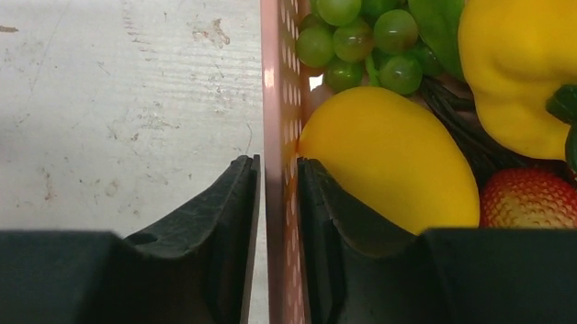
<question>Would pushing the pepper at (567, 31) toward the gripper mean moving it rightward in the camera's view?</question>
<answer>no</answer>
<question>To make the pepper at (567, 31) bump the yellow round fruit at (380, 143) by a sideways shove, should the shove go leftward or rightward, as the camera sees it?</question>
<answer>leftward</answer>
